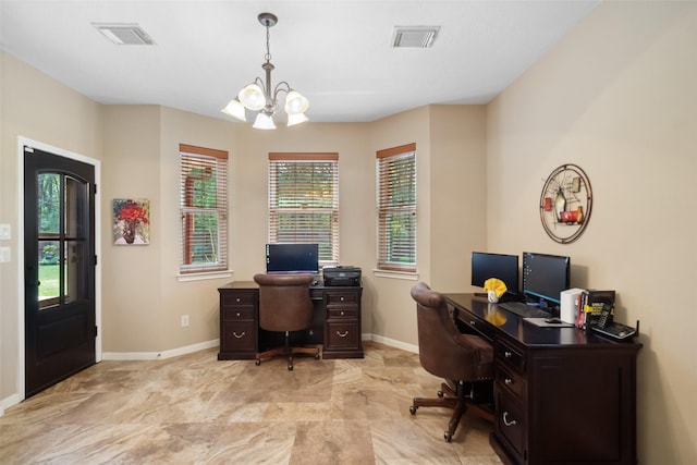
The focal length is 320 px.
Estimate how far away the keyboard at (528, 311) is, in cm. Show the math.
Edges: (500, 303), (548, 317)
Physical size ≈ 37.1 cm
Size in the image = √((548 - 500)² + (317 - 303)²) = 50 px
Depth = focal length · physical size / size in the image = 320 · 37.1 / 50 = 237.4 cm
